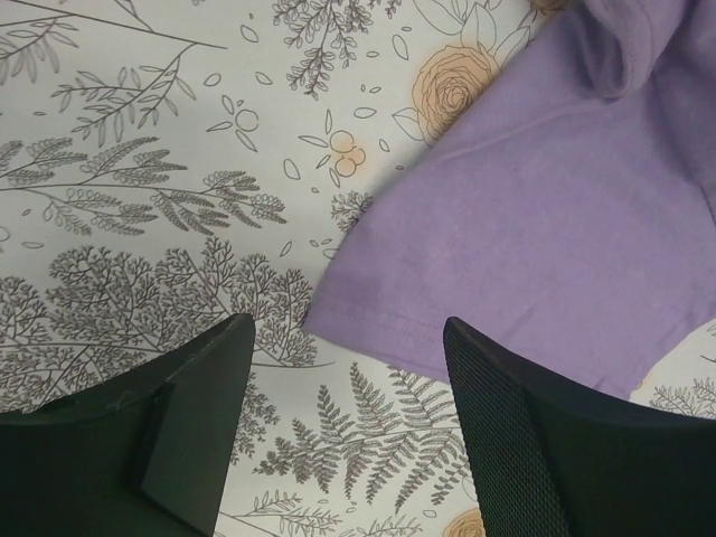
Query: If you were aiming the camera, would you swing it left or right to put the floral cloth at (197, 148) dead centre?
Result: left
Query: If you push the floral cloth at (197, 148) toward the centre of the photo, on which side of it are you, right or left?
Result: left
